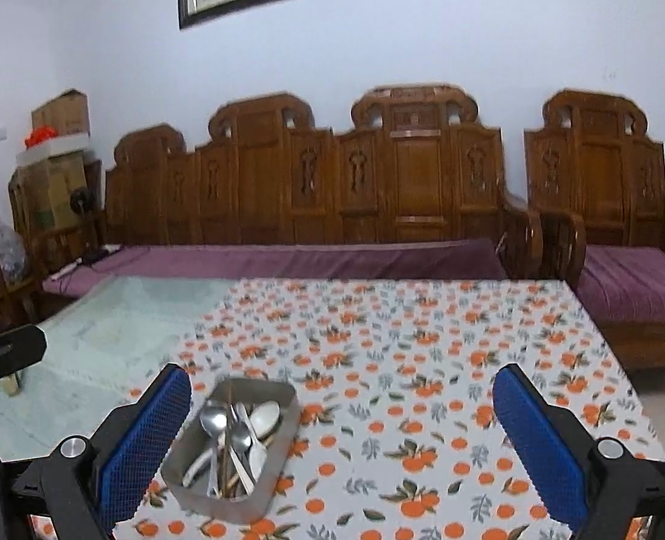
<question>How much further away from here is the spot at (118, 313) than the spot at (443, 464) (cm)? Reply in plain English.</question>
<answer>The spot at (118, 313) sits 47.7 cm further back.</answer>
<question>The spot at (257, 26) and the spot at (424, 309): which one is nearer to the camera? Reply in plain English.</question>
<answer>The spot at (424, 309).</answer>
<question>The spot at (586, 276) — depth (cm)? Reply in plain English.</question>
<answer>I'd say 95.9 cm.</answer>
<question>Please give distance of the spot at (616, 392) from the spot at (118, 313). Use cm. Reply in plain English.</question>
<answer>roughly 110.1 cm</answer>
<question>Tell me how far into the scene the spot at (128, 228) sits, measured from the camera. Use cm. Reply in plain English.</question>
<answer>The depth is 189.2 cm.</answer>
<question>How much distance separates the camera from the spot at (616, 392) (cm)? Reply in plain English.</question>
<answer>Maybe 43.5 cm.</answer>
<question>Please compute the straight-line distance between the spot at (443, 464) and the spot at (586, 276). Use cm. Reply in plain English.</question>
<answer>Close to 87.8 cm.</answer>
